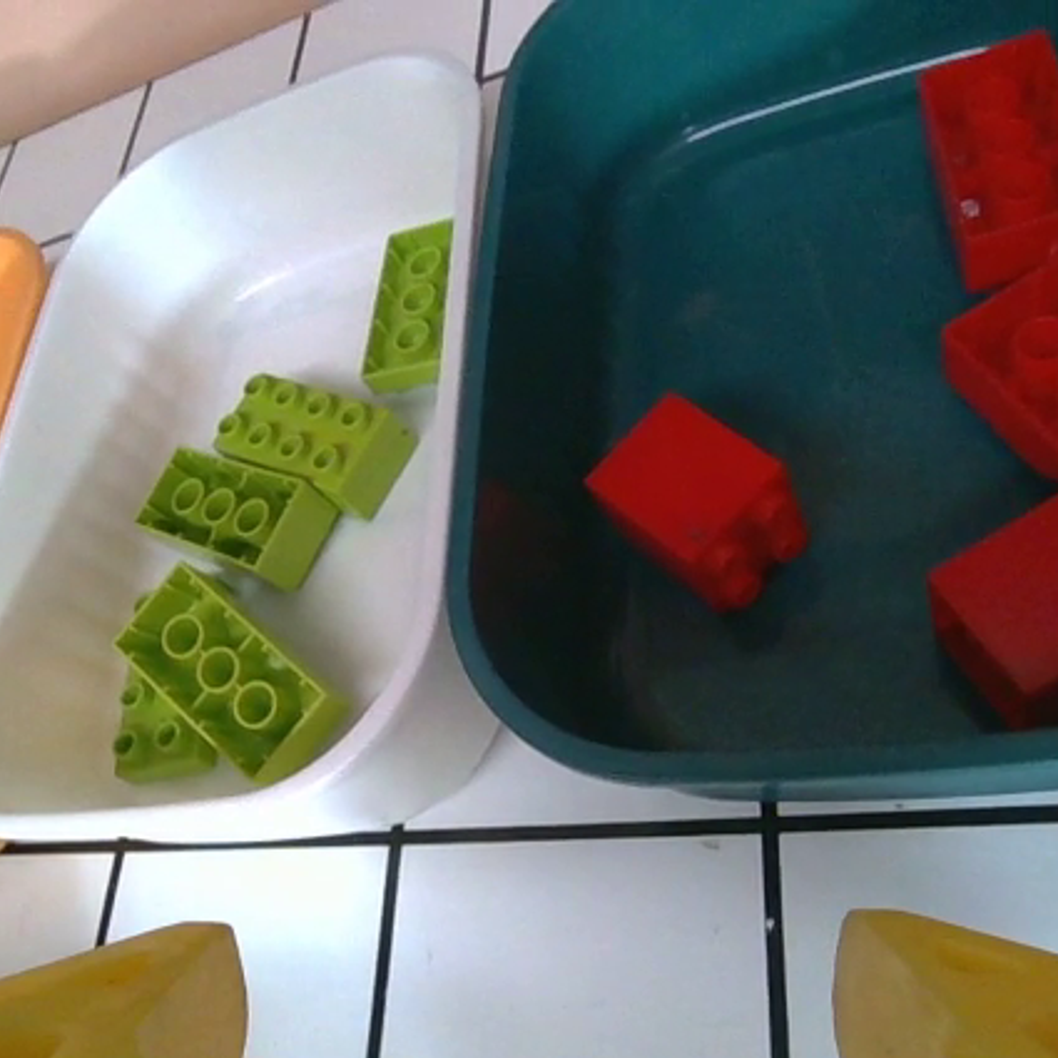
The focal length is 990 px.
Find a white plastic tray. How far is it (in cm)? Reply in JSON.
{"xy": [222, 267], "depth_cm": 37.2}
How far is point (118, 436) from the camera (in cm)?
34.3
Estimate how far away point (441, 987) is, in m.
0.243
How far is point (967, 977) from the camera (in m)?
0.075
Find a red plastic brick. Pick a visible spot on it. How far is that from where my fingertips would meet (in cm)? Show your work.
Where the fingertips would meet: at (533, 970), depth: about 9.3 cm
Red plastic brick: at (688, 486), depth: about 23.2 cm
Forward = object depth - fingertip depth = 23.2 - 9.3 = 13.9 cm
Right of the fingertips: about 3.9 cm
Down from the fingertips: about -6.3 cm
Total distance = sqrt(forward^2 + right^2 + down^2) = sqrt(13.9^2 + 3.9^2 + (-6.3)^2) = 15.8 cm
